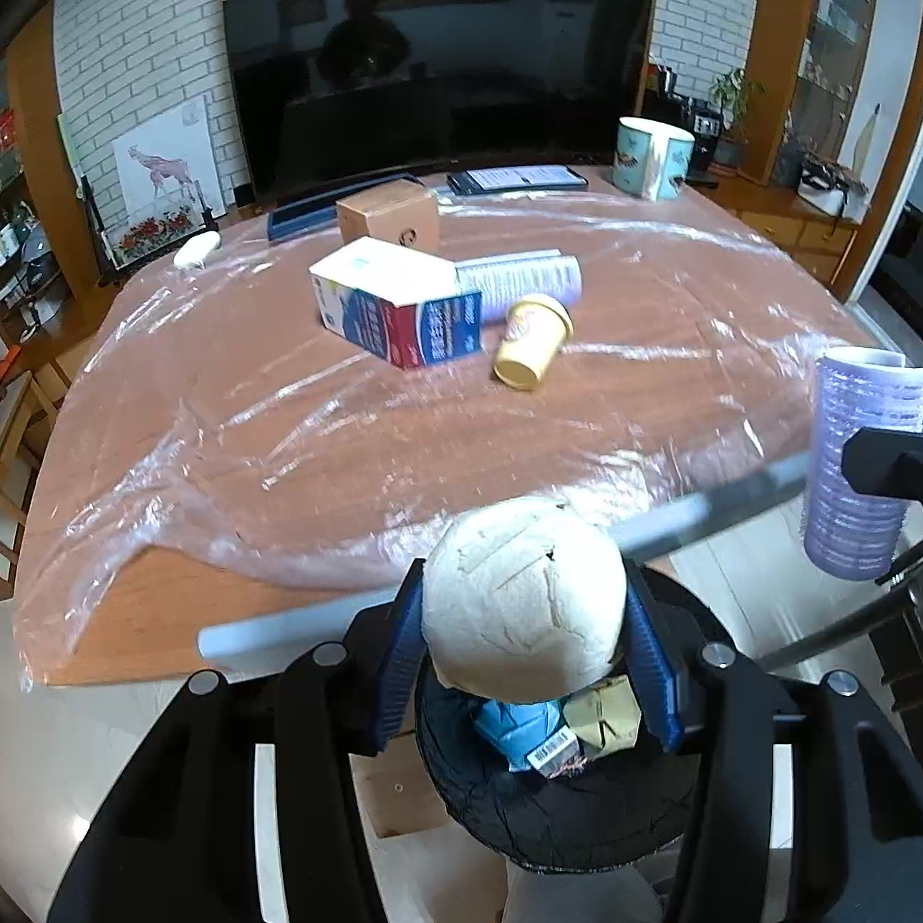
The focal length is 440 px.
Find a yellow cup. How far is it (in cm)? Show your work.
Location: (531, 341)
Edge pixels: (506, 326), (554, 358)
Size in pixels = sqrt((554 - 506)^2 + (358 - 326)^2) = 58 px
True size ≈ 3.0 cm
Distance = focal length * true size / size in pixels = 440 * 3.0 / 58 = 22.8 cm
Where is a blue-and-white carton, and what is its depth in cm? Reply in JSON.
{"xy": [397, 308], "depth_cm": 19.8}
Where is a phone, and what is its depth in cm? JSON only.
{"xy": [519, 180], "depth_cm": 39.4}
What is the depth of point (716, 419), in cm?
22.2
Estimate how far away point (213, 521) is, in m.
0.17
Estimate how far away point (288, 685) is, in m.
0.06
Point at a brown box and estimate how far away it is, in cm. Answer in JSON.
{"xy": [387, 213], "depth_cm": 24.4}
